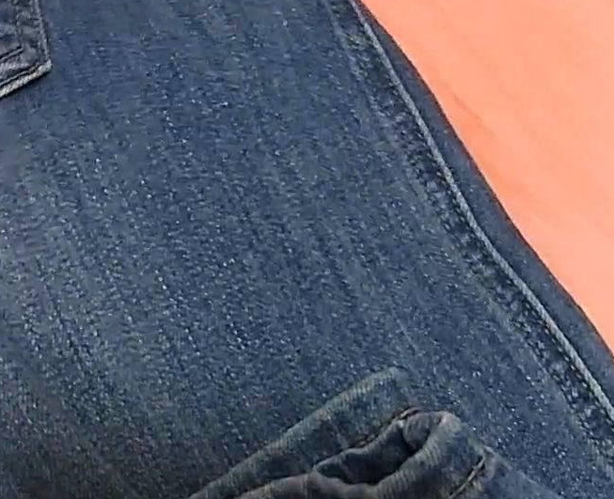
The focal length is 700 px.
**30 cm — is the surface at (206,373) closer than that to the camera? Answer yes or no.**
yes

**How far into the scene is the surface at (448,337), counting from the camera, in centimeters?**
15.5

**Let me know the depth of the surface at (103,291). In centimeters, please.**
14.3

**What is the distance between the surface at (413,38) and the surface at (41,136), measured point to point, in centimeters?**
13.2

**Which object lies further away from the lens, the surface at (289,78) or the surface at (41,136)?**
surface at (289,78)

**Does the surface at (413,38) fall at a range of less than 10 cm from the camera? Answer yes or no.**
no

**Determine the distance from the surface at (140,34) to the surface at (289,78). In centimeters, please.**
4.1

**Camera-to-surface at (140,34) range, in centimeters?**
17.6

